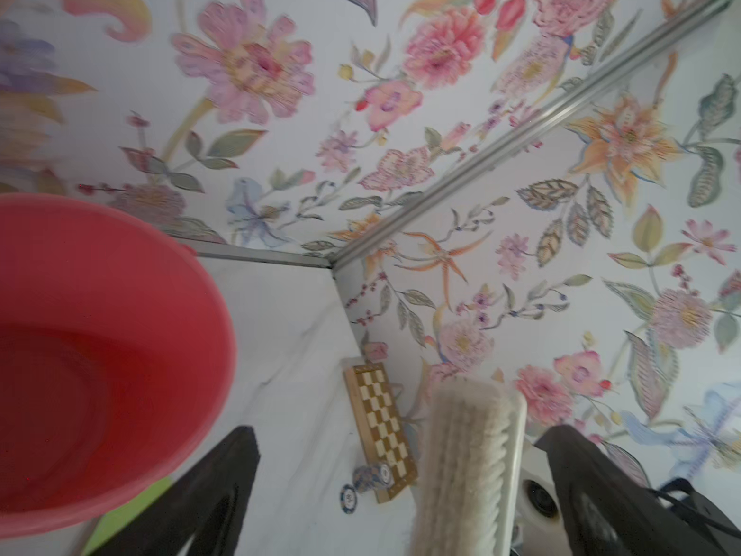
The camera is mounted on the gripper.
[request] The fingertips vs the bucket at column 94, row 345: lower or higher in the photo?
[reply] lower
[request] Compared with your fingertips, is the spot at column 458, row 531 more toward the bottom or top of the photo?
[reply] bottom
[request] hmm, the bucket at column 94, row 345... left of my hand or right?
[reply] left
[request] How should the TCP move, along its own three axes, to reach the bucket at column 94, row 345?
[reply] 32.4 centimeters left, 13.3 centimeters down, 19.9 centimeters forward
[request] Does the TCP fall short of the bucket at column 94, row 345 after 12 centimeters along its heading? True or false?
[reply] true
